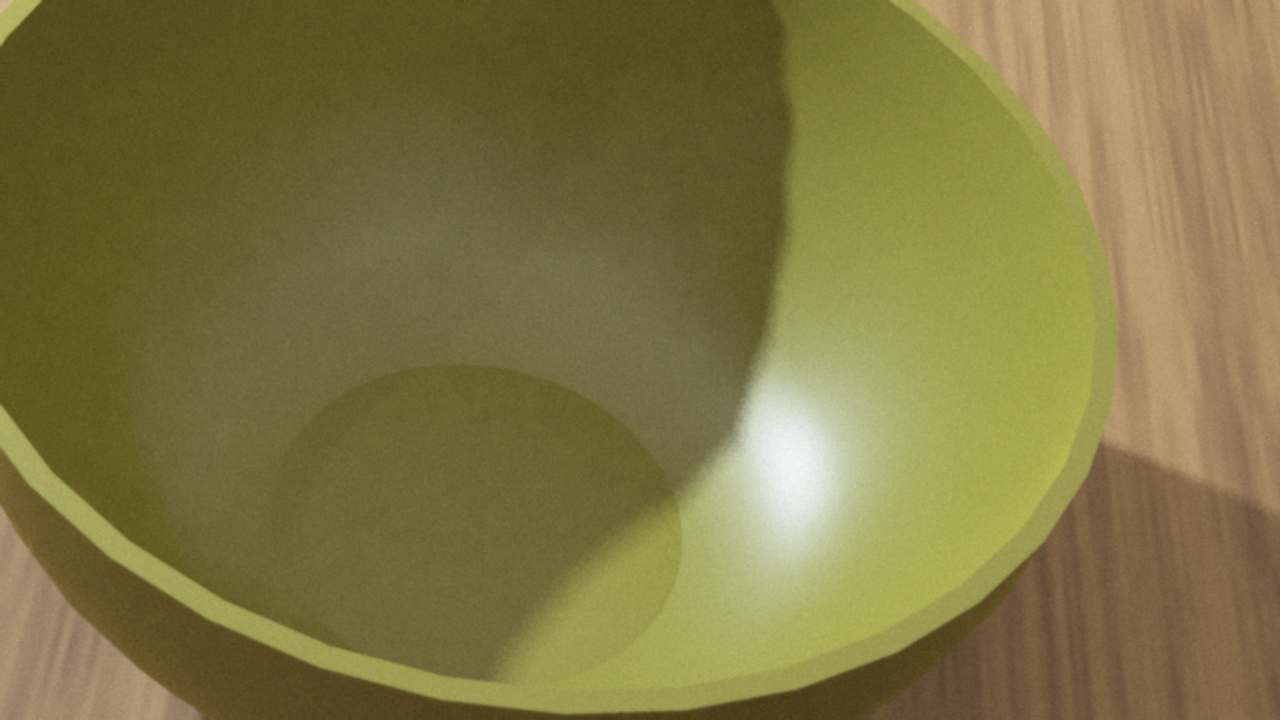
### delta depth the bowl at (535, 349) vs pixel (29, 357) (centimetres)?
5.3 centimeters

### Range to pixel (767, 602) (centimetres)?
35.1 centimeters

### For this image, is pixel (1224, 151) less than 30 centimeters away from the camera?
no

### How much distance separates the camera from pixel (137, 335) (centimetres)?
35.2 centimeters

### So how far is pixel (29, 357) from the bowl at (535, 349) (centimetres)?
8.5 centimeters

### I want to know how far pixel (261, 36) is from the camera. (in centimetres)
36.4 centimeters

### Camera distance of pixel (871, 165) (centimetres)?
36.7 centimeters

